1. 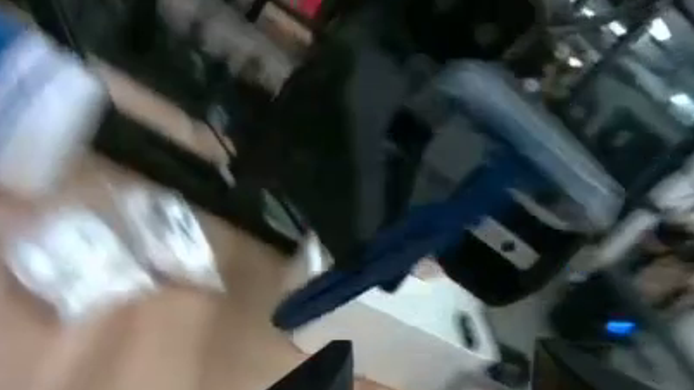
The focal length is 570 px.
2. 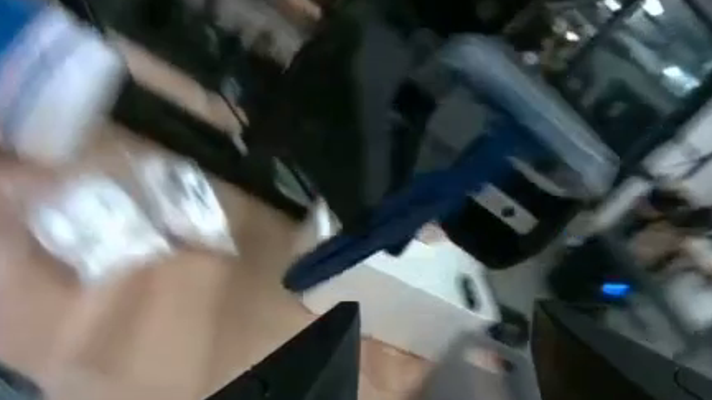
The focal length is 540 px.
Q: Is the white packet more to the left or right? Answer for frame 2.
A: Left
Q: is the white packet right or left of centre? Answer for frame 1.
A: Left
